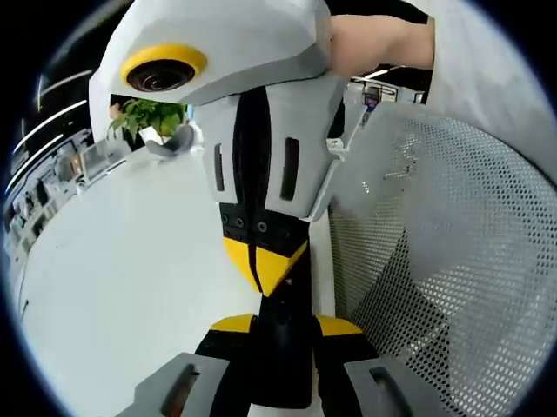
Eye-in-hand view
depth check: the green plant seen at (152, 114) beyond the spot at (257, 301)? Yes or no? Yes.
